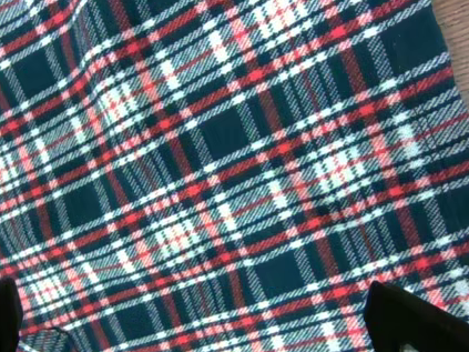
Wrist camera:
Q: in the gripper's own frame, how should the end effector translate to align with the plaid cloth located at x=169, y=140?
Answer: 17 mm to the left, 8 mm up
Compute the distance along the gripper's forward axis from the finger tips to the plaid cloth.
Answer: 97 mm
